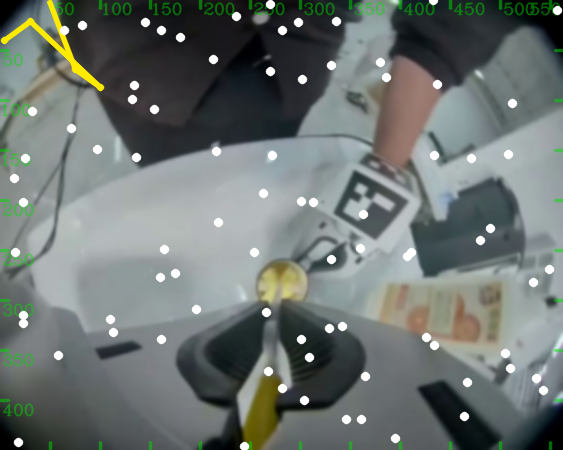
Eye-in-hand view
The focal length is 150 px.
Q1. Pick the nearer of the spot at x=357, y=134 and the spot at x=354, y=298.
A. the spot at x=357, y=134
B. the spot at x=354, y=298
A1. B

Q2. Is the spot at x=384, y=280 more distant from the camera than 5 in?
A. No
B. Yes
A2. B

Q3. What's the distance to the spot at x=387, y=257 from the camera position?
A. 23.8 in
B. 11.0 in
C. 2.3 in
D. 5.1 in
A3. B

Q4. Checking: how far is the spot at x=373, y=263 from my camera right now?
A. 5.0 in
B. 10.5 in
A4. B

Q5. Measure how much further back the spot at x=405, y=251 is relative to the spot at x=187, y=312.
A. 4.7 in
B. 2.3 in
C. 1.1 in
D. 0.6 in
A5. A

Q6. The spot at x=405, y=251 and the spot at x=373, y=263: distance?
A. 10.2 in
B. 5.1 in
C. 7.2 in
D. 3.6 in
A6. B

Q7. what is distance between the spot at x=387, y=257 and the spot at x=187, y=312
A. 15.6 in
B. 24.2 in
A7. A

